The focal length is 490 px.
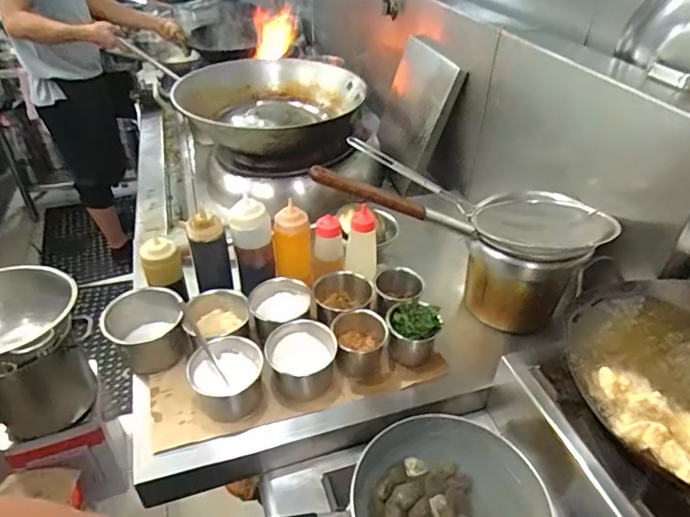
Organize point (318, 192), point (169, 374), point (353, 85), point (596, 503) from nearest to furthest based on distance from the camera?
1. point (596, 503)
2. point (169, 374)
3. point (318, 192)
4. point (353, 85)

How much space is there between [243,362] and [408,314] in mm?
303

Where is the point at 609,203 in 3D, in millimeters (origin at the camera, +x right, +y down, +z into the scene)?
(506, -106, 937)

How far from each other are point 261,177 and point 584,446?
964 mm

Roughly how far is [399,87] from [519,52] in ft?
1.615

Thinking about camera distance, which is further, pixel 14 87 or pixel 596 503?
pixel 14 87

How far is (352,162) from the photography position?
134.6 centimetres

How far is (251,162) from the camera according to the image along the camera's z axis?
4.186 ft

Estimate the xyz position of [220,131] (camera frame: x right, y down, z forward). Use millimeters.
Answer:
(-302, -308, 1189)

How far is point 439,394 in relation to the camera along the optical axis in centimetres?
85.8

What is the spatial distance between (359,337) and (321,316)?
0.266 feet

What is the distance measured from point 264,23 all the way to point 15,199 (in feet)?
4.541

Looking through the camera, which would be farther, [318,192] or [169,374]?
[318,192]

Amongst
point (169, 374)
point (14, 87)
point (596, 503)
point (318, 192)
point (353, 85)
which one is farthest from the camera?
point (14, 87)

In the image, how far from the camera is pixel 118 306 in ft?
2.894

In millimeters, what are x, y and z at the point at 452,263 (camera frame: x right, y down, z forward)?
(253, 11, 1151)

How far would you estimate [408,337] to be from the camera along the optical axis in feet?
2.789

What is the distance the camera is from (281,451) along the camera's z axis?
0.791 m

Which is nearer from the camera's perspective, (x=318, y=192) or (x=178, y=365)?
(x=178, y=365)

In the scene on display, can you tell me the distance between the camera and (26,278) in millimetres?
1197

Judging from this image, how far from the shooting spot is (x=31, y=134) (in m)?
2.228

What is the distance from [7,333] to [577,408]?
1240 mm

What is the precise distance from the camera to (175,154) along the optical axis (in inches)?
62.26
